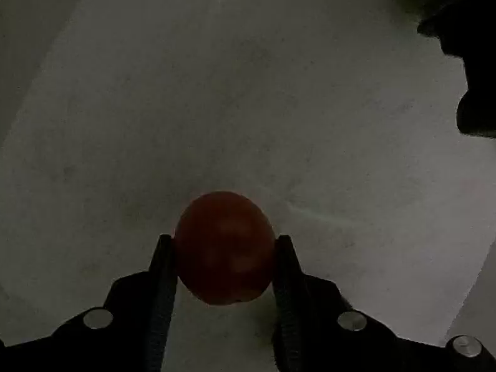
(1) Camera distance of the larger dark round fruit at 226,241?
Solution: About 10.8 centimetres
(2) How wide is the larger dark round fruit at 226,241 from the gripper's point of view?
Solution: About 3.0 centimetres
